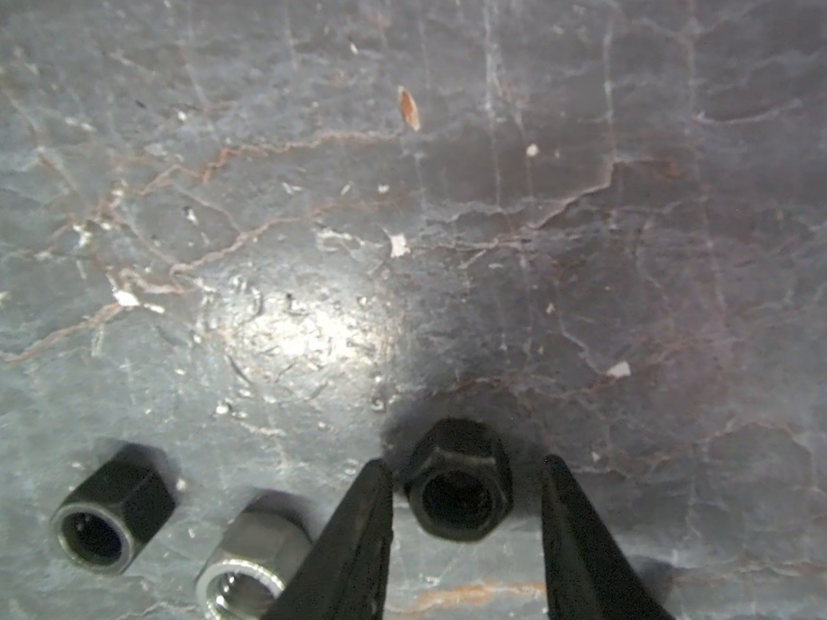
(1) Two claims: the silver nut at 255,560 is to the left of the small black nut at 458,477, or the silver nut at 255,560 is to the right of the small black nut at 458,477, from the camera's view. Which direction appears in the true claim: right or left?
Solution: Left
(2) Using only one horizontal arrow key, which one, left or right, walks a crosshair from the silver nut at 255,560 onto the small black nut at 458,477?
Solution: Right
